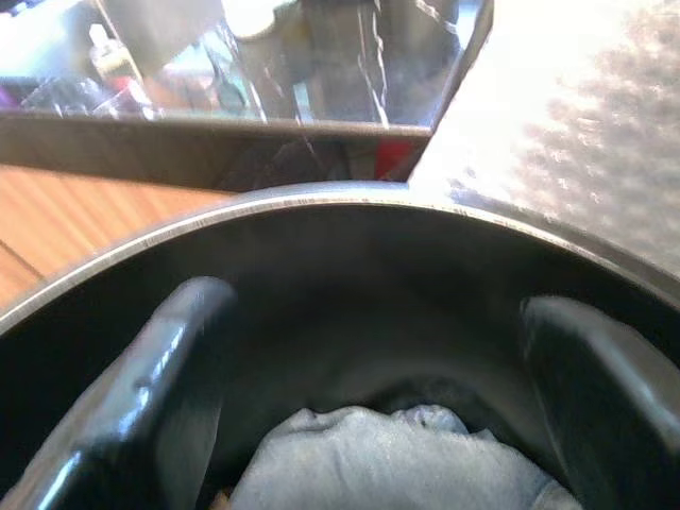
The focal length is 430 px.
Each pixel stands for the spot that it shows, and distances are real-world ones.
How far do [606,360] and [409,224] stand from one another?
9.1 centimetres

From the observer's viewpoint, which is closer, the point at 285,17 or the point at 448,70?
the point at 448,70

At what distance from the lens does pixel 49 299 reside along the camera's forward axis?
0.543 feet

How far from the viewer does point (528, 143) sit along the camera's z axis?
0.145 meters

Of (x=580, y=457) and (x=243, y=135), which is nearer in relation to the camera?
(x=580, y=457)

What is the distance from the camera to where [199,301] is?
81 millimetres

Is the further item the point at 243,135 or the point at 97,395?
the point at 243,135

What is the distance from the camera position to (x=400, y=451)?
24.9 cm

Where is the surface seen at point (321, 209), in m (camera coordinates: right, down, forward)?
(-0.008, -0.017, 0.166)

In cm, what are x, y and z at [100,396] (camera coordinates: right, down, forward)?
(-3.4, 2.0, 6.1)

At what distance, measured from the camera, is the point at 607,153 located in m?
0.127

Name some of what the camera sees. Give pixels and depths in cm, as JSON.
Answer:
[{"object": "jeans", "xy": [372, 468], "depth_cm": 24.5}]

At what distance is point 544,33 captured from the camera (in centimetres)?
12.4

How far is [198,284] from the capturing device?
0.089 metres

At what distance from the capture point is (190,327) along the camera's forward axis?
0.242 ft

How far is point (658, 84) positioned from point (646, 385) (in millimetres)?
86

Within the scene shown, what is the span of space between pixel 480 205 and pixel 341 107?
283mm

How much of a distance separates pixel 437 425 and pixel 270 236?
0.506ft
